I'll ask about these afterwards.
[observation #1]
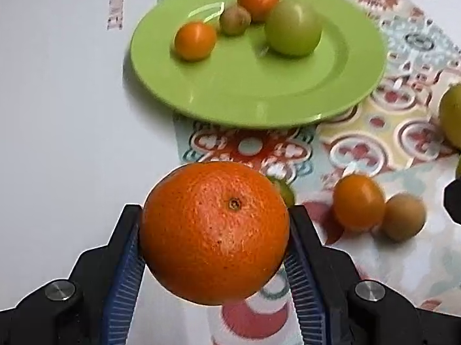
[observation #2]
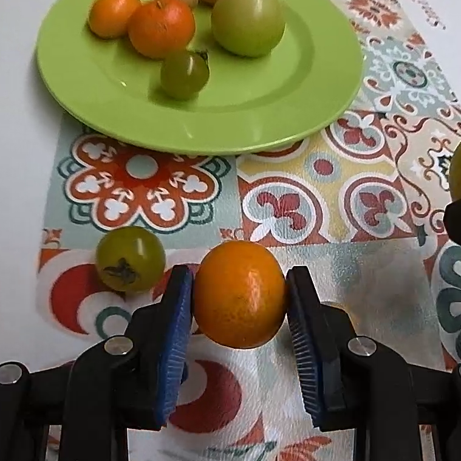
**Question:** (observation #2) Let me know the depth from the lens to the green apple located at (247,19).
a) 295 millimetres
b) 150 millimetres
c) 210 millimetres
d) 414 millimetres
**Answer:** c)

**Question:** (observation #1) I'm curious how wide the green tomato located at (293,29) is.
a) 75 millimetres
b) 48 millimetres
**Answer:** b)

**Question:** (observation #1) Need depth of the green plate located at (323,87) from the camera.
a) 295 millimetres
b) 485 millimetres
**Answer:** a)

